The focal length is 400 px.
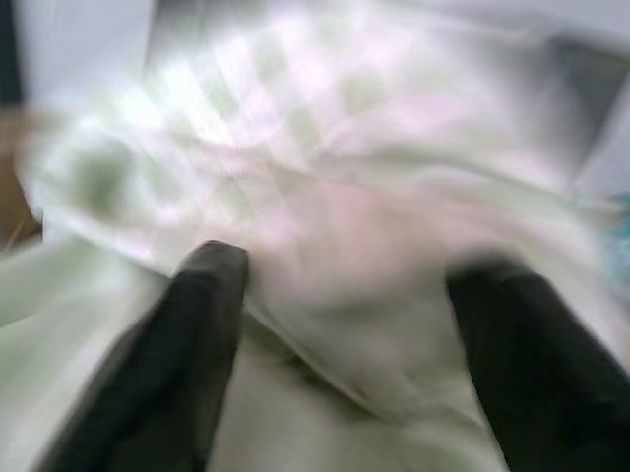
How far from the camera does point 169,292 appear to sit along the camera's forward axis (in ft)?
0.23

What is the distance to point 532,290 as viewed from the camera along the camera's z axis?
0.240ft

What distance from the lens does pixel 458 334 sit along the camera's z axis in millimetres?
90

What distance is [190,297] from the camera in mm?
69

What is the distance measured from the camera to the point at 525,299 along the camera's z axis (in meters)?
0.07

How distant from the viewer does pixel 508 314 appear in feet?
0.23

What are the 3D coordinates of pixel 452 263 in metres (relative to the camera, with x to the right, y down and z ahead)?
(0.032, 0.007, 0.092)

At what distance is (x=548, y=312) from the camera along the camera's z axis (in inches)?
2.70

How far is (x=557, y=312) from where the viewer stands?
0.07 m

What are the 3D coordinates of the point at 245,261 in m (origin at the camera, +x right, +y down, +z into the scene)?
(-0.016, 0.007, 0.093)

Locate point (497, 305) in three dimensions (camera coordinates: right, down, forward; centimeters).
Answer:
(3.5, 1.4, 7.5)

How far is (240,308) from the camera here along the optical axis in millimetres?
86
